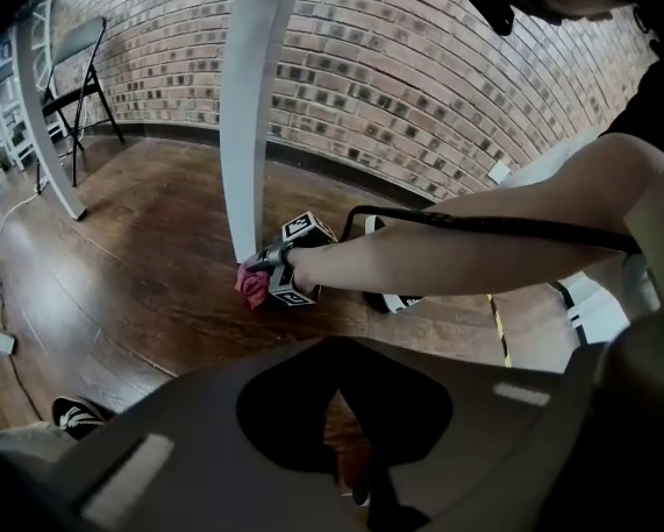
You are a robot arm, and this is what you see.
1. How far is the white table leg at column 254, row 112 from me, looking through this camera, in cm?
Roughly 14.9 centimeters.
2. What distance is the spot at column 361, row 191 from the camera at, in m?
It's roughly 0.765 meters from the lens.
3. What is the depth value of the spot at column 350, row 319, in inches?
The depth is 16.9 inches.
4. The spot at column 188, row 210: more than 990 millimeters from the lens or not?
No.
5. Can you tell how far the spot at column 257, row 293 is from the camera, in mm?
It's 352 millimeters away.
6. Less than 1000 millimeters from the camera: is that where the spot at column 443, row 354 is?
Yes.
